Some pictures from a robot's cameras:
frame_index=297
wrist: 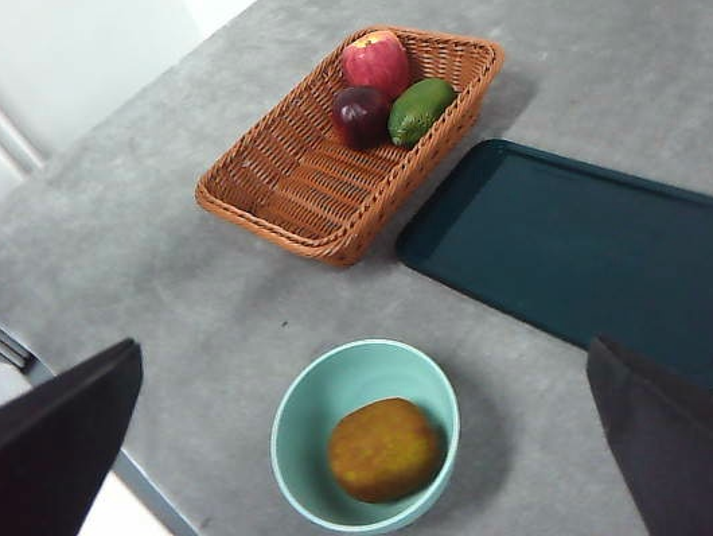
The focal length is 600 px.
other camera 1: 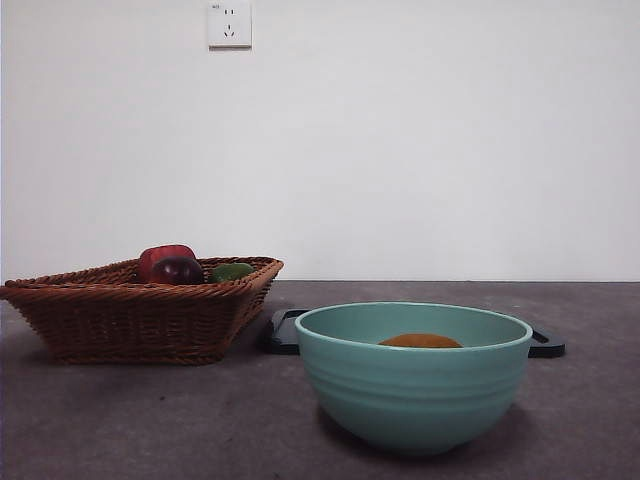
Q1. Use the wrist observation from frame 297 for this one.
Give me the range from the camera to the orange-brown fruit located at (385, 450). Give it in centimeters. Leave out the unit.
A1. 37.6

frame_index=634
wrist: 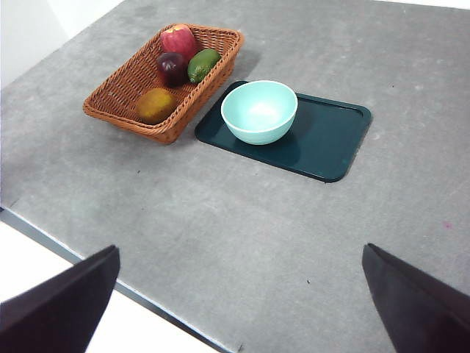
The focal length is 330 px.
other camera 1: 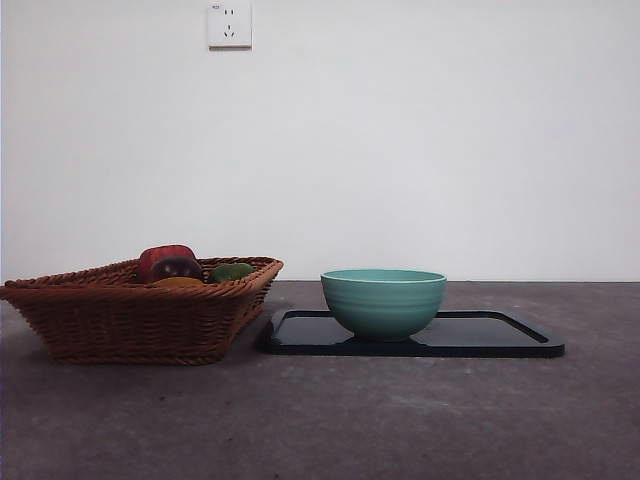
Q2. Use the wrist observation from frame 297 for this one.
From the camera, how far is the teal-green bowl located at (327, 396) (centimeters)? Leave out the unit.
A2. 42.3

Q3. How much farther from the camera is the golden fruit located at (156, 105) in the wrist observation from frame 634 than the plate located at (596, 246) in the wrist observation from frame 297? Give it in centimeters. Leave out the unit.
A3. 9.3

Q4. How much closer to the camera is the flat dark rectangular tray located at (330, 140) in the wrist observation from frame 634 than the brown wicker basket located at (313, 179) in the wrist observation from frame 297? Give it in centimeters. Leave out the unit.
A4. 9.4

